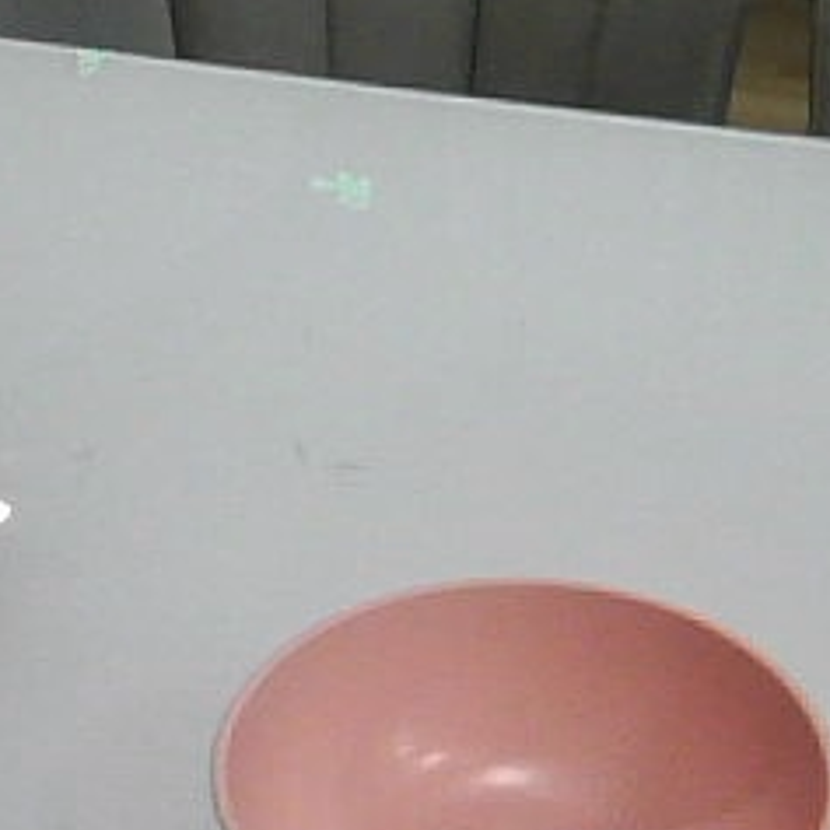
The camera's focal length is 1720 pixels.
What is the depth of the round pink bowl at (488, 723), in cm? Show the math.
Real size ~ 13.4 cm
Opposite edges: (222, 811), (818, 722)
Size in pixels = sqrt((818 - 222)**2 + (811 - 722)**2) = 603 px
Depth = focal length * real size / size in pixels = 1720 * 13.4 / 603 = 38.2 cm
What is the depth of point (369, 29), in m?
1.42
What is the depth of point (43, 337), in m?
0.68
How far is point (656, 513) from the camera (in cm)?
56.8
